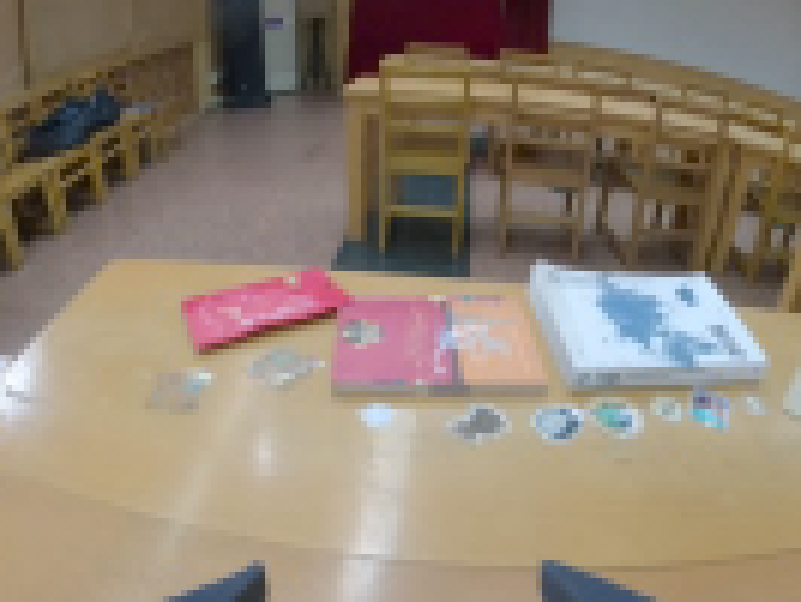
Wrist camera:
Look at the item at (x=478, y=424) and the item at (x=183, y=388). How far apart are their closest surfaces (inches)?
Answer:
10.5
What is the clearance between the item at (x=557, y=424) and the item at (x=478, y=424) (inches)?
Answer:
1.0
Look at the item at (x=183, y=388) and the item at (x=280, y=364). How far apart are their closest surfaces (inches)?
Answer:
1.9
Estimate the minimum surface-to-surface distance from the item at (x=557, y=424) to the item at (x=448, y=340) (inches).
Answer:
1.1
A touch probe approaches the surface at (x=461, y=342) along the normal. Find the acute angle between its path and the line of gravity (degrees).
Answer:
2
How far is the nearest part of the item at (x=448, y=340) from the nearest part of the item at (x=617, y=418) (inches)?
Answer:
2.2
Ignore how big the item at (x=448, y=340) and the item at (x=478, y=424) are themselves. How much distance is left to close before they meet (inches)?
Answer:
1.0
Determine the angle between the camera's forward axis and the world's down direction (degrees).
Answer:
58
